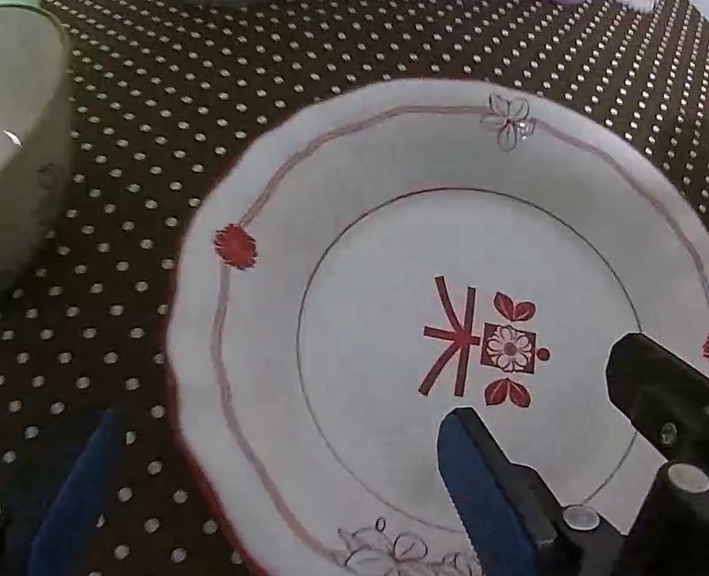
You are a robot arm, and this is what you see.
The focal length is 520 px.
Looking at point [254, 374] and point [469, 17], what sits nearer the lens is point [254, 374].
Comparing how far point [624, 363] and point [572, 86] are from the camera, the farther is point [572, 86].
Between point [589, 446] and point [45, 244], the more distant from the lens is point [45, 244].
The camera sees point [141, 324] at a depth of 6.0 in.
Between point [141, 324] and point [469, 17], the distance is 9.1 in.
